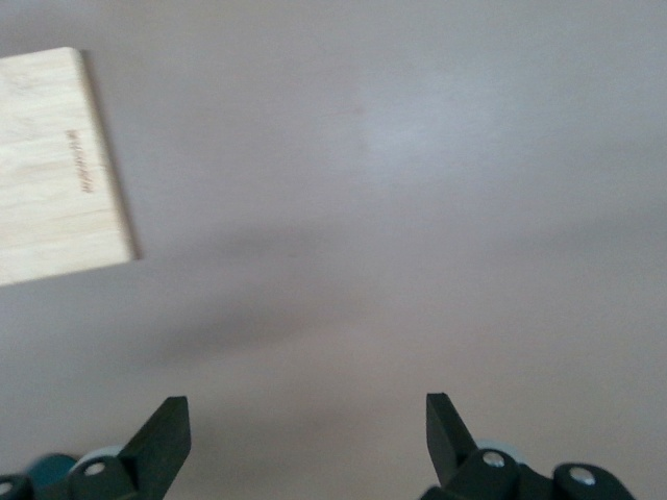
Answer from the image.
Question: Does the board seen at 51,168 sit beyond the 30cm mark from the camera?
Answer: yes

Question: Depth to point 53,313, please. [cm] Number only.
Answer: 49.3

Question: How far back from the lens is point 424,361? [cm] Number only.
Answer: 51.1

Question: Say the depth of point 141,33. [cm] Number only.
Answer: 44.0

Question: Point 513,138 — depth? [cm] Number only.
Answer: 46.4

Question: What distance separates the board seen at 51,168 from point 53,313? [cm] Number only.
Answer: 17.8

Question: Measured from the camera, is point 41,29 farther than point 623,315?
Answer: no

